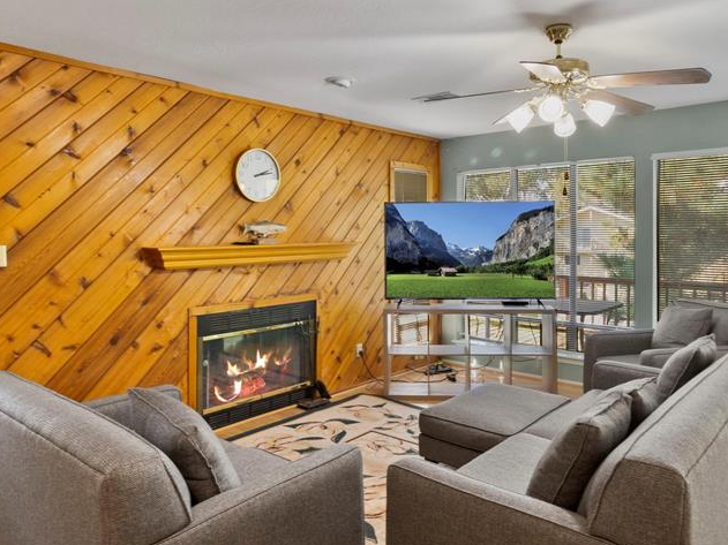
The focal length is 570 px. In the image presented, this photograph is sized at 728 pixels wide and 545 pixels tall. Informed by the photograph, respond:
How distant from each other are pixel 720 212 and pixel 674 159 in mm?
564

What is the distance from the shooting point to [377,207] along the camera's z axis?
5.43 m

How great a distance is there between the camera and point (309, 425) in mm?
4128

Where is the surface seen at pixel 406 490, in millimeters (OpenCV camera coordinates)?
(140, 706, 1843)

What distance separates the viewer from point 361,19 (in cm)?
266

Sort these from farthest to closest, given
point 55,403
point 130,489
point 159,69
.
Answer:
1. point 159,69
2. point 55,403
3. point 130,489

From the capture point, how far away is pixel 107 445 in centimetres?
148

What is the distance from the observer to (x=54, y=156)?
321 cm

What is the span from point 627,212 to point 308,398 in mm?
3177

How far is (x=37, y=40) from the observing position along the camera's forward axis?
294cm

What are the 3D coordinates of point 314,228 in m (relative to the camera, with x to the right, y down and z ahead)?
(-0.41, -0.37, 4.77)

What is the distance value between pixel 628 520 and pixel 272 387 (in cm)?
334

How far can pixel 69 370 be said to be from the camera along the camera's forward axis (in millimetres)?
3313

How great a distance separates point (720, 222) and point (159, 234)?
4.21 meters

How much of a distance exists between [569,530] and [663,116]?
13.9 ft

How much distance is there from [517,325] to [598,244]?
1030mm

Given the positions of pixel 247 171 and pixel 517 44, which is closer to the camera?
pixel 517 44

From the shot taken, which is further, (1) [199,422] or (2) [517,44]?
(2) [517,44]

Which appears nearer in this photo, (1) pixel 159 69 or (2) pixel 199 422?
(2) pixel 199 422

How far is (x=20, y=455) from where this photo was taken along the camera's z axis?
5.73ft

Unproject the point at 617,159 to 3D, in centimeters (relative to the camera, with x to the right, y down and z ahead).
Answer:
(224, -100, 492)

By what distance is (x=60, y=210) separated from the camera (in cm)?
325

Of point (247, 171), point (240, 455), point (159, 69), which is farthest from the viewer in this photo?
point (247, 171)
